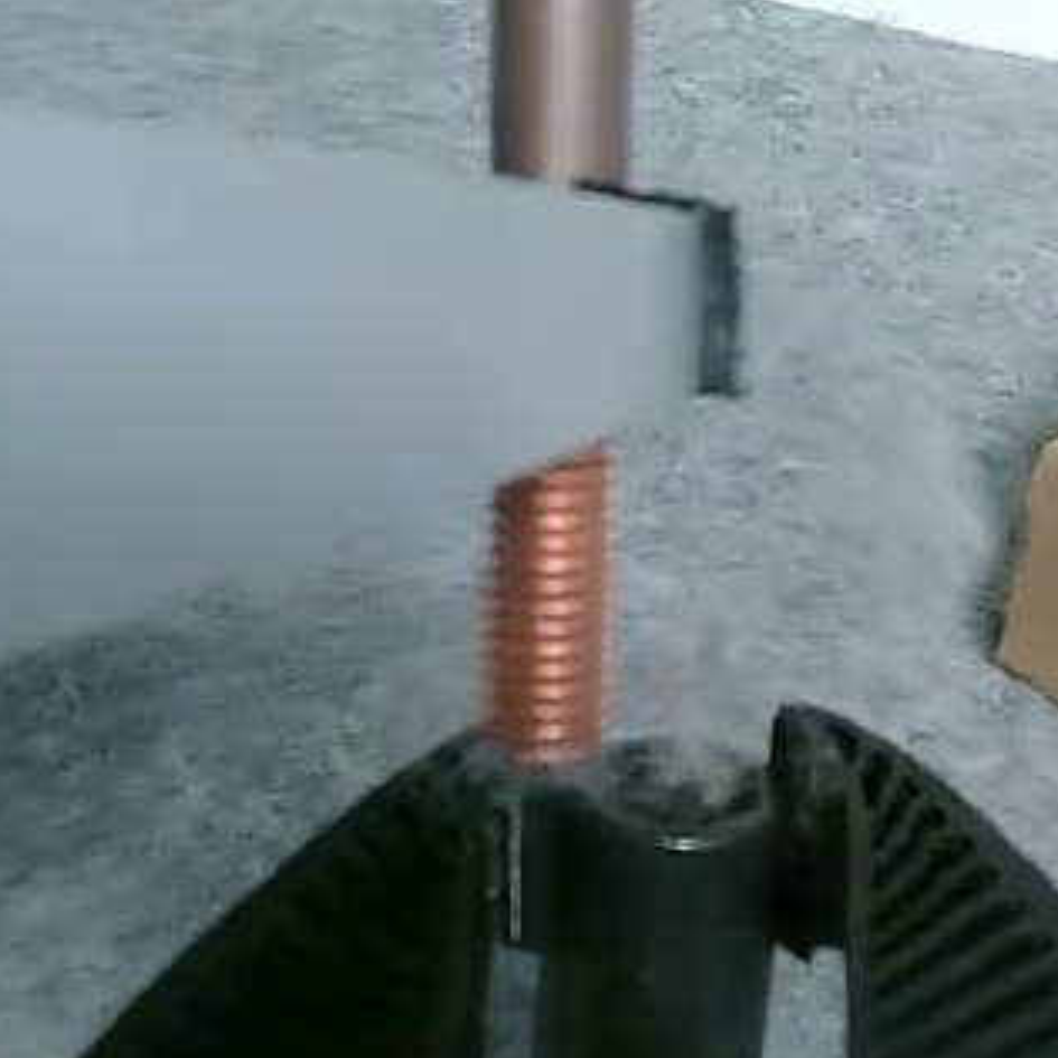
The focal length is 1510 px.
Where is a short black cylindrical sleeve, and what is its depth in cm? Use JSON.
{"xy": [643, 1026], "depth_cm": 11.1}
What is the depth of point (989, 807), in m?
0.249
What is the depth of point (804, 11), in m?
0.488
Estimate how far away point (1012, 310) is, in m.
0.362
